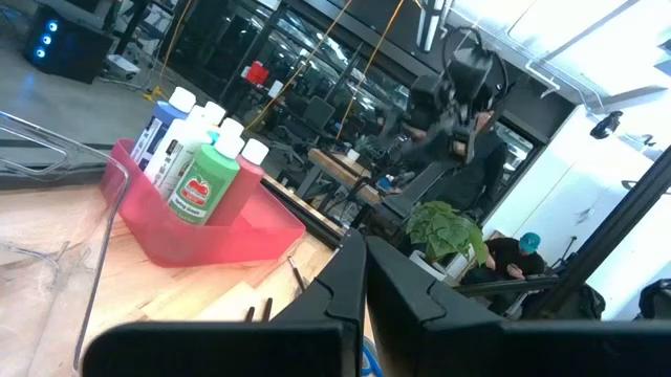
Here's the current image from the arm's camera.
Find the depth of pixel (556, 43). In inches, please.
About 142.3 in
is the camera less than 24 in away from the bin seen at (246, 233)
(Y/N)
Y
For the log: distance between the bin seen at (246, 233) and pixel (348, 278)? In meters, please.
About 0.398 m
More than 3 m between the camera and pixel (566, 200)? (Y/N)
Y
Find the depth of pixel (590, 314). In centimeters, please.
About 326.6 cm
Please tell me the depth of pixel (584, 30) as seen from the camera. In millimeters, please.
About 3234 mm
